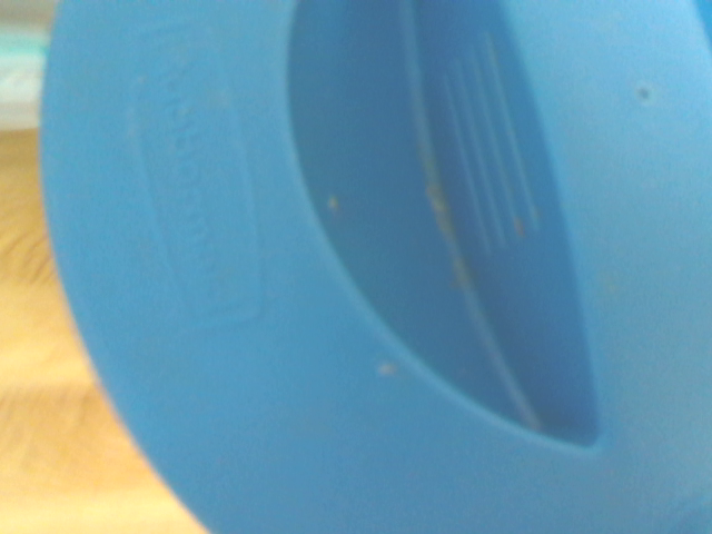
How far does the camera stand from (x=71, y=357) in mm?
342

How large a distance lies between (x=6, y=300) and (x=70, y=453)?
8.3cm

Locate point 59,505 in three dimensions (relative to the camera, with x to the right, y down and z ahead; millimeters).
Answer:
(-144, 118, 329)

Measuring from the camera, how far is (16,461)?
32.9cm

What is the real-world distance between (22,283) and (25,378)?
4.8 centimetres

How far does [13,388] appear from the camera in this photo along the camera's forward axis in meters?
0.335

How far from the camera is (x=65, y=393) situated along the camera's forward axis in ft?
1.111

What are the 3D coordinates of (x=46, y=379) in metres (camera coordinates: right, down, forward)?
(-0.155, 0.059, 0.338)

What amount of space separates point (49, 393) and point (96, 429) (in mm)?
29

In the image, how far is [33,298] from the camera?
0.344 m

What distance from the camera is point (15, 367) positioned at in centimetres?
33.7

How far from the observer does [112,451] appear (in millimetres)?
338

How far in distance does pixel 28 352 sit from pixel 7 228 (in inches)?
2.52

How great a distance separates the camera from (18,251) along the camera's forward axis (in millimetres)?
347
